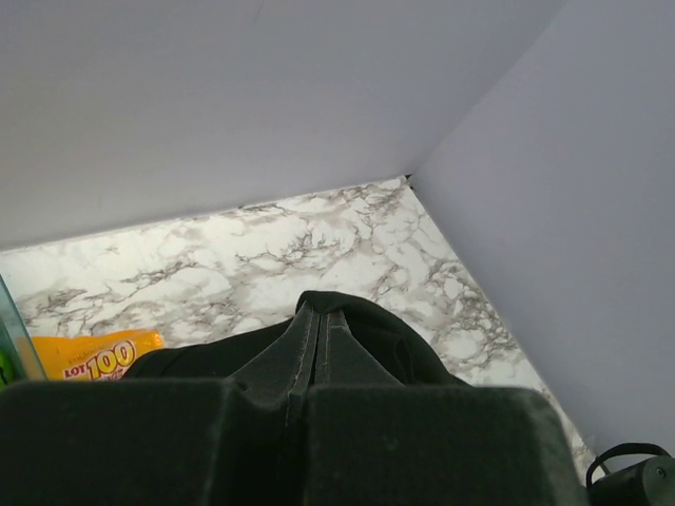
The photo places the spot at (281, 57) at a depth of 46cm.
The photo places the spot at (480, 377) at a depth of 73cm.
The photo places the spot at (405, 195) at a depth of 91cm.
